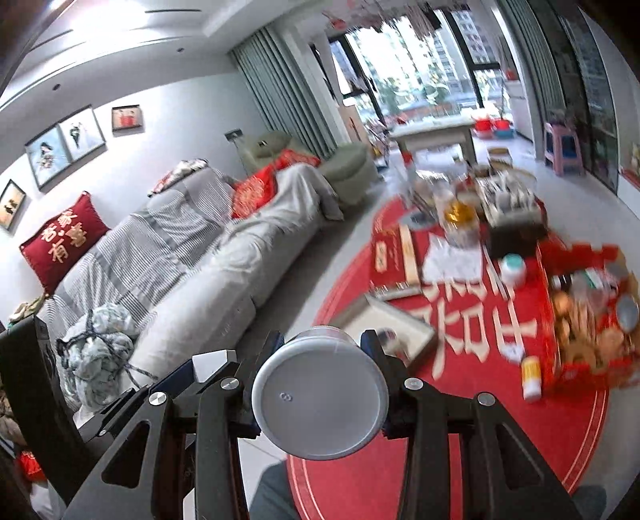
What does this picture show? A black gripper holds a round white-topped object in a bright living room, with a covered sofa on the left and a cluttered table with a red cloth on the right.
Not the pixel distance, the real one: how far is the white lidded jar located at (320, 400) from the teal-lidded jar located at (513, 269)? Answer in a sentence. A string stretched from the white lidded jar located at (320, 400) to the teal-lidded jar located at (513, 269) would measure 0.50 meters.
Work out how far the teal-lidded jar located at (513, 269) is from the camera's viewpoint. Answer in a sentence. The distance between the lens and the teal-lidded jar located at (513, 269) is 0.39 meters.
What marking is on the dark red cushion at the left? It has gold Chinese characters on it.
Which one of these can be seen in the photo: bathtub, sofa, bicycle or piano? Sofa
